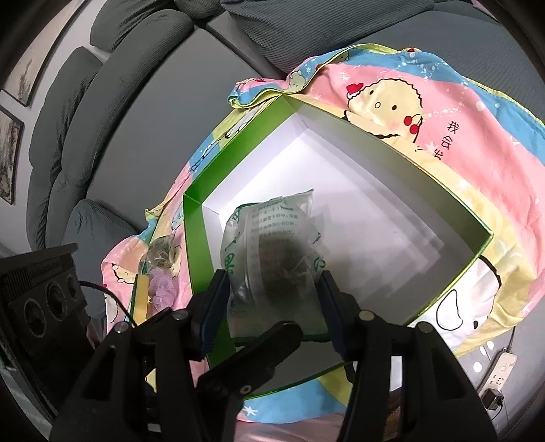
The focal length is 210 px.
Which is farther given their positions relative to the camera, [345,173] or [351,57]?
[351,57]

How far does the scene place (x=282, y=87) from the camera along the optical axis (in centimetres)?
42.5

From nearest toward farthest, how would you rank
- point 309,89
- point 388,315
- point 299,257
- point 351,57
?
point 299,257 < point 388,315 < point 351,57 < point 309,89

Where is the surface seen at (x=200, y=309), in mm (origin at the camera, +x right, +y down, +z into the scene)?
(-32, 38, 81)

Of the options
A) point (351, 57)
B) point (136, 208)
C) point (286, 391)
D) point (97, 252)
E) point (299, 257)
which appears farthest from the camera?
point (136, 208)

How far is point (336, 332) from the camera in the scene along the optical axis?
7.7 cm

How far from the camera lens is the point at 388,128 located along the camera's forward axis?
219 millimetres

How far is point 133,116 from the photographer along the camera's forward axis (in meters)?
0.504

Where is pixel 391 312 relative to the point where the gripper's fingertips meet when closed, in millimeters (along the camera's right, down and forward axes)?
(92, 36, 5)

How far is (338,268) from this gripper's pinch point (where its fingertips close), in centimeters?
7.6

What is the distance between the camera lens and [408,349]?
2.38 inches

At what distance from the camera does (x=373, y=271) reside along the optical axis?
0.158 m

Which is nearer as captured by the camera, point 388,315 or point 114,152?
point 388,315

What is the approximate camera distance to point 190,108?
1.777 feet

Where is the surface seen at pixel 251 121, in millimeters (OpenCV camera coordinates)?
(-28, -131, 251)

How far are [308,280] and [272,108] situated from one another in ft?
0.751

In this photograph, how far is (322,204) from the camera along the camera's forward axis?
0.714 feet

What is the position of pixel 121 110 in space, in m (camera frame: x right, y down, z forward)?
(-0.496, -0.364, 0.476)

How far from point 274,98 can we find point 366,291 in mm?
439

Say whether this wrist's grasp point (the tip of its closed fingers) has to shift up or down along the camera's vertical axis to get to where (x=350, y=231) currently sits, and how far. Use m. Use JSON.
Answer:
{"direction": "up", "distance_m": 0.027}

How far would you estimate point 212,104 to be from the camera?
549 mm

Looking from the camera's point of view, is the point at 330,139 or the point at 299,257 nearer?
the point at 299,257

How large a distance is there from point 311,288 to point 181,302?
0.301 metres

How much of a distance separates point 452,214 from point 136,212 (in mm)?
884

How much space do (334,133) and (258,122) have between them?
10.8 centimetres

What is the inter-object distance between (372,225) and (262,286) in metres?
0.120

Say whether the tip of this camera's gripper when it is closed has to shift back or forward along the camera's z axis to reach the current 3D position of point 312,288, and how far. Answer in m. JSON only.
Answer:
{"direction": "back", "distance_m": 0.020}
